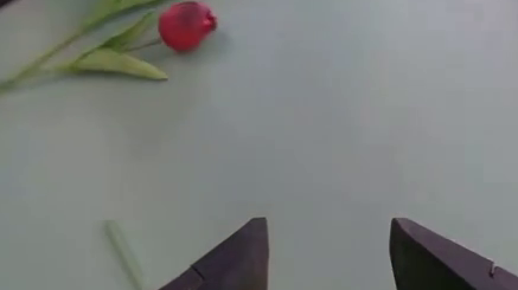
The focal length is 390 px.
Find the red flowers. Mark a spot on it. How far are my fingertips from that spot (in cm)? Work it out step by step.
Where the fingertips would meet: pixel (339, 234), depth ≈ 10.9 cm
Red flowers: pixel (186, 26), depth ≈ 30.1 cm
Ahead = object depth − fingertip depth = 30.1 − 10.9 = 19.2 cm
Right of the fingertips ≈ -10.1 cm
Down from the fingertips ≈ -13.0 cm
Distance = √(ahead² + right² + down²) = √(19.2² + (-10.1)² + (-13.0)²) = 25.3 cm
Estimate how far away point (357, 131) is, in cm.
25.8
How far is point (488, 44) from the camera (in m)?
0.262
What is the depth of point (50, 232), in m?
0.280
